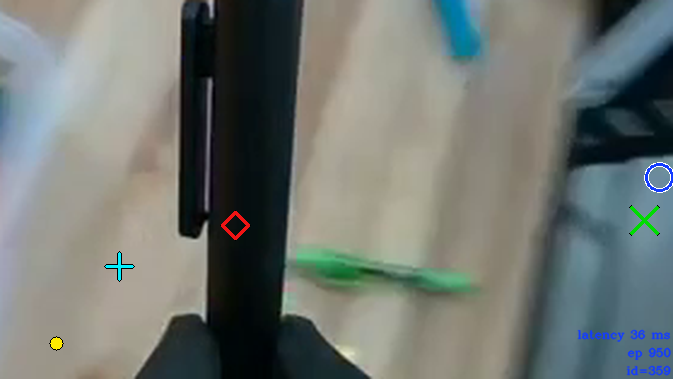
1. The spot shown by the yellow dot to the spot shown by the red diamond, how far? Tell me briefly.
Around 216 mm, point to point.
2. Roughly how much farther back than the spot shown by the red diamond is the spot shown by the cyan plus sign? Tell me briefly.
The spot shown by the cyan plus sign sits 210 mm further back.
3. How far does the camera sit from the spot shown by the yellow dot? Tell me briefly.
I'd say 280 mm.
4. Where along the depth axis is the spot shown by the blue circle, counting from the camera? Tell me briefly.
I'd say 2657 mm.
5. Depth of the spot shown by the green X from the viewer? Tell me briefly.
2560 mm or so.
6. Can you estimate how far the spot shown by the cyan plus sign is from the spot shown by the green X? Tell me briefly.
It's about 2468 mm.
